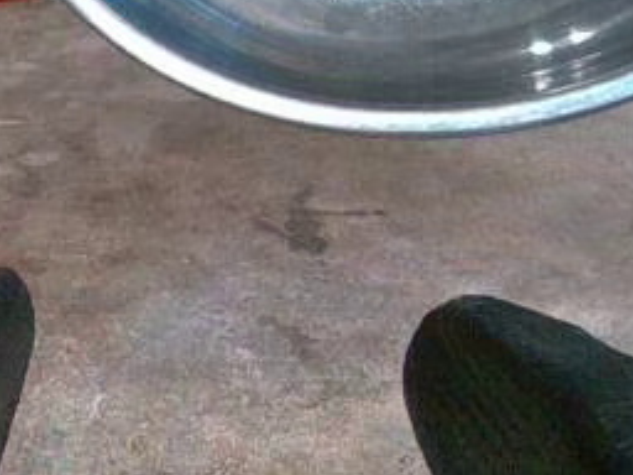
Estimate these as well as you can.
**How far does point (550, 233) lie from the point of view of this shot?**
233 mm

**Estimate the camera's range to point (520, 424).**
85 mm

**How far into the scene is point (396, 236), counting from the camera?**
230 mm

